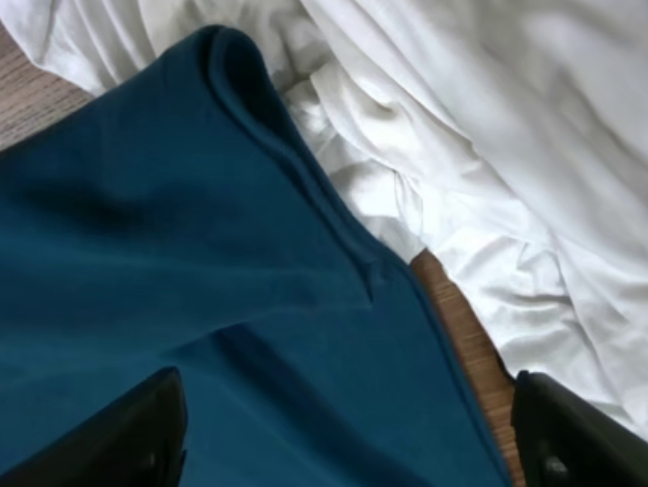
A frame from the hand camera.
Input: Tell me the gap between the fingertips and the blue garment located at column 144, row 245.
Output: About 0.156m
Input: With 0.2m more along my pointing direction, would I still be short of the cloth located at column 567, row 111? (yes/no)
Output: No
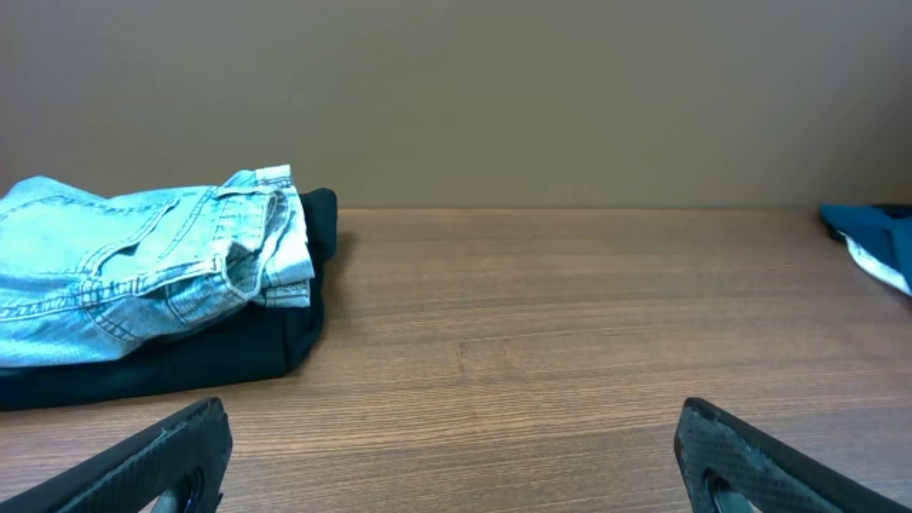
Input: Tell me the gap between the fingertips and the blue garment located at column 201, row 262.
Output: About 0.247m
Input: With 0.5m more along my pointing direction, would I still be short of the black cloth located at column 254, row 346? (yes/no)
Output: No
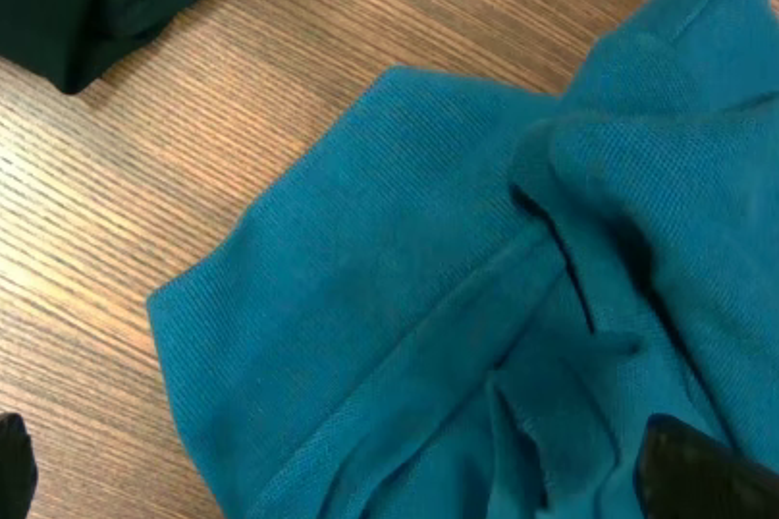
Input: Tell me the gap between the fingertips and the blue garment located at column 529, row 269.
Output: About 0.129m
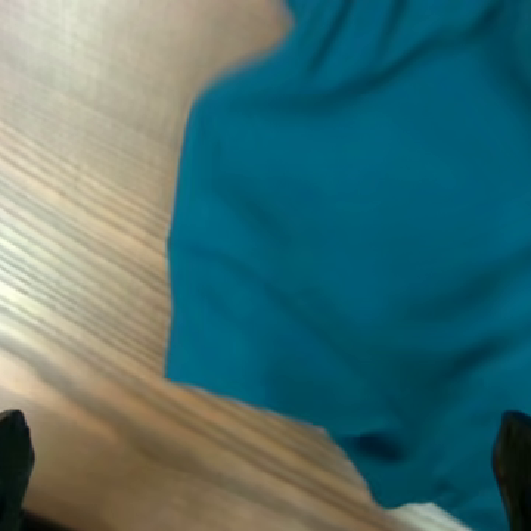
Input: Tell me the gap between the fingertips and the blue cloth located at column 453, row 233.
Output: About 0.225m
